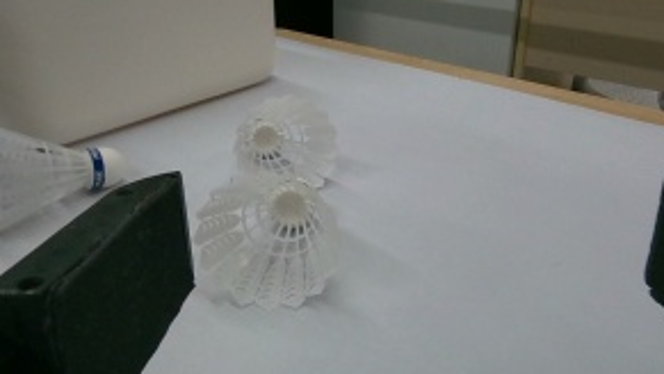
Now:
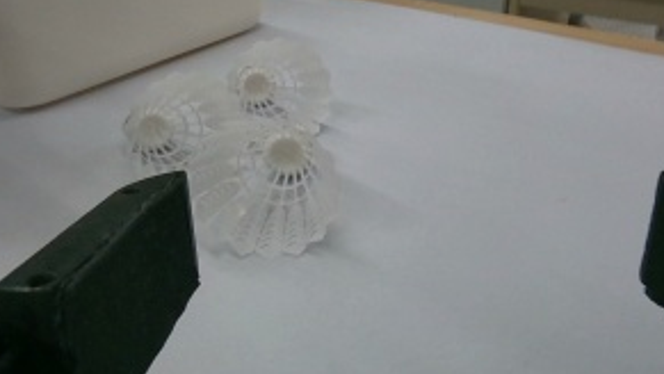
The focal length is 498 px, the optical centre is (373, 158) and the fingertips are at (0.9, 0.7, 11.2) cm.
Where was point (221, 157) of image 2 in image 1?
[228, 208]
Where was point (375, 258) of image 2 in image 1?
[372, 314]
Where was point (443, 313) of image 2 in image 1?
[437, 372]
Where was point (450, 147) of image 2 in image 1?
[450, 206]
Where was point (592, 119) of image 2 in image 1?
[590, 185]
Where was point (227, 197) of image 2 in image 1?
[230, 246]
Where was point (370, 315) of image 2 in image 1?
[365, 372]
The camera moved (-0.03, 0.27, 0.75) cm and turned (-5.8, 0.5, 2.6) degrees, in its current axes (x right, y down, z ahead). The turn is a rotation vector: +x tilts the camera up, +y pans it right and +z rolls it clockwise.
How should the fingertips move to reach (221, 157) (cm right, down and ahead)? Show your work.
Same point in image 1: (228, 208)
Lens distortion: small
Without the rotation = (228, 208) rotated by (5.8, -0.5, -2.6) degrees = (225, 164)
Parallax in y = 164 - 157 = 7 px, too small to triangulate
Depth: about 24.0 cm
Right of the camera = (x - centre x) * depth / focal length = (221 - 373) * 24.0 / 498 = -7.3 cm
Down from the camera = (y - centre y) * depth / focal length = (157 - 158) * 24.0 / 498 = 0.0 cm
From the fingertips = (right, down, depth) - fingertips = (-7.3, 0.0, 24.0) - (0.9, 0.7, 11.2) = (-8.2, -0.7, 12.8) cm
Would closing now pinch that exact spot? no
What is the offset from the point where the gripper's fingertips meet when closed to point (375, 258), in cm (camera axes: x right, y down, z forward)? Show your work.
Same point in image 1: (372, 314)
Lens distortion: small
Without the rotation = (372, 314) rotated by (5.8, -0.5, -2.6) degrees = (374, 260)
Parallax in y = 260 - 258 = 2 px, too small to triangulate
Depth: about 21.4 cm
Right of the camera = (x - centre x) * depth / focal length = (375 - 373) * 21.4 / 498 = 0.1 cm
Down from the camera = (y - centre y) * depth / focal length = (258 - 158) * 21.4 / 498 = 4.3 cm
From the fingertips = (right, down, depth) - fingertips = (0.1, 4.3, 21.4) - (0.9, 0.7, 11.2) = (-0.8, 3.6, 10.2) cm
Would closing now pinch that exact spot? no
